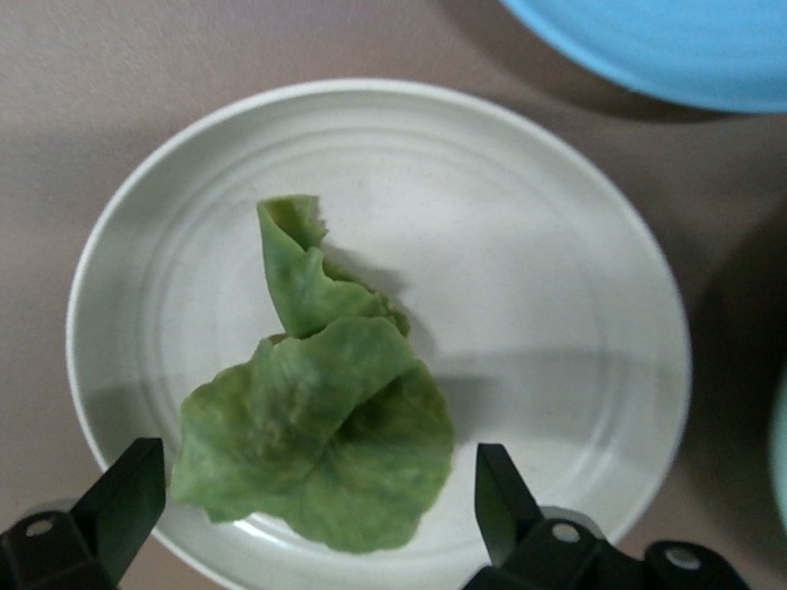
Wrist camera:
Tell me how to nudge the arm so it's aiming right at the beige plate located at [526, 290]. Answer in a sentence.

It needs 2.6 in right and 2.1 in up.

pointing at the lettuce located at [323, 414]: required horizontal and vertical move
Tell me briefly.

About 0.0 in right and 0.6 in up.

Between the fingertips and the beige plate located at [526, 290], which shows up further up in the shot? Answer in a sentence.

In the shot, the beige plate located at [526, 290] appears further up.

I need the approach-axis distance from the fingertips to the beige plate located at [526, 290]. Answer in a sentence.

It's 0.5 in.

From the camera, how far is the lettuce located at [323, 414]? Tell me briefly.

6.5 in or so.

